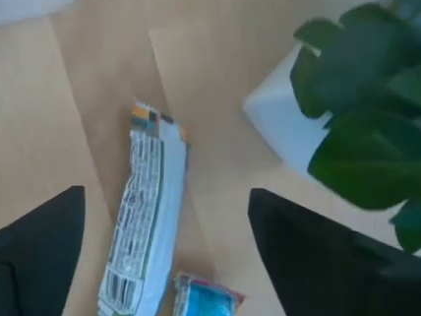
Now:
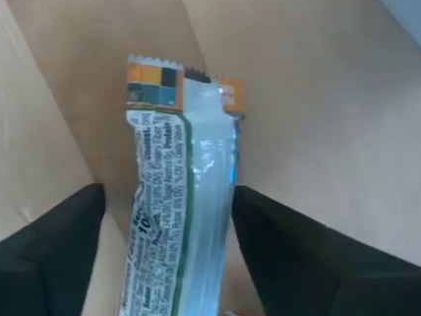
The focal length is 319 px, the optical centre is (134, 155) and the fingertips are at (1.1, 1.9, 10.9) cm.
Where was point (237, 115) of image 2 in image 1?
[186, 143]
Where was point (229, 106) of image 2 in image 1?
[182, 137]
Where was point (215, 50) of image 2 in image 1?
[176, 108]
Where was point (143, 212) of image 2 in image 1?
[131, 193]
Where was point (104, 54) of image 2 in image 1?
[116, 101]
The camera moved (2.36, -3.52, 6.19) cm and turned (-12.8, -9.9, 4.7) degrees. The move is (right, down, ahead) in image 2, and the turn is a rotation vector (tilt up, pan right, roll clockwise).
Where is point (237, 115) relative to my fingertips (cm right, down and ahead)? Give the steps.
Match in image 1: (186, 143)
Lens distortion: small
Corrected for the turn = (186, 143) rotated by (12.8, 9.9, -4.7) degrees = (244, 60)
Disparity in y = 60 - 115 = -55 px
Pixels from centre = 60 - 155 = -95 px
Depth = (focal length * move down - pixels from centre * move ahead) / disparity = (319 * (-3.52) - (-95) * 6.19) / (-55) = (-1122.88 - (-588.05)) / (-55) = -534.83 / (-55) = 9.7 cm
Right of the camera = (x - centre x) * depth / focal length = (237 - 134) * 9.7 / 319 = 3.1 cm
Down from the camera = (y - centre y) * depth / focal length = (115 - 155) * 9.7 / 319 = -1.2 cm
From the fingertips = (right, down, depth) - fingertips = (3.1, -1.2, 9.7) - (1.1, 1.9, 10.9) = (2.0, -3.1, -1.2) cm
Would the fingertips close on that exact spot? no
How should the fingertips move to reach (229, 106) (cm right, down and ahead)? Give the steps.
Match in image 1: (182, 137)
Lens distortion: small
Corrected for the turn = (182, 137) rotated by (12.8, 9.9, -4.7) degrees = (239, 54)
Disparity in y = 54 - 106 = -52 px
Pixels from centre = 54 - 155 = -101 px
Depth = (focal length * move down - pixels from centre * move ahead) / disparity = (319 * (-3.52) - (-101) * 6.19) / (-52) = (-1122.88 - (-625.19)) / (-52) = -497.69 / (-52) = 9.6 cm
Right of the camera = (x - centre x) * depth / focal length = (229 - 134) * 9.6 / 319 = 2.9 cm
Down from the camera = (y - centre y) * depth / focal length = (106 - 155) * 9.6 / 319 = -1.5 cm
From the fingertips = (right, down, depth) - fingertips = (2.9, -1.5, 9.6) - (1.1, 1.9, 10.9) = (1.8, -3.4, -1.3) cm
Would the fingertips close on that exact spot? no
